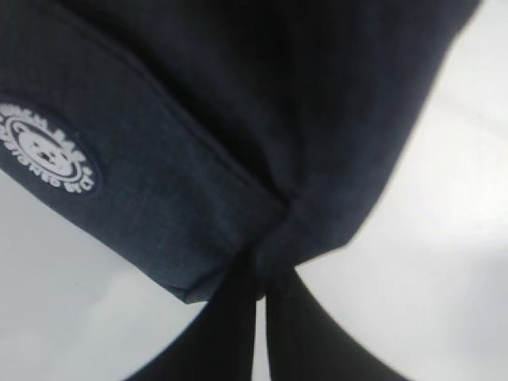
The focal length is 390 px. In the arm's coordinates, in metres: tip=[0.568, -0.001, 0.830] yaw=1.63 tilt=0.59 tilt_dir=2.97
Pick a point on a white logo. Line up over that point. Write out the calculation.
White logo: pixel (41, 147)
Spot straight below the gripper: (236, 279)
Offset right in the picture ≈ -0.067 m
Offset up in the picture ≈ 0.042 m
Picture right, in the arm's axes = (cos(yaw), sin(yaw)) = (cos(1.63), sin(1.63)) = (-0.059, 0.998)
Picture up, in the arm's axes = (-sin(yaw), cos(yaw)) = (-0.998, -0.059)
Move = offset right × picture right + offset up × picture up = -0.067 × (-0.059, 0.998) + 0.042 × (-0.998, -0.059) = (-0.038, -0.069) m
Goal = tip + move = (0.568, -0.001) + (-0.038, -0.069) = (0.530, -0.070) m
Length of the move = √((-0.038)² + (-0.069)²) = 0.079 m
Lined up to begin with (within 0.02 m)? 0.079 ≥ 0.02, so no
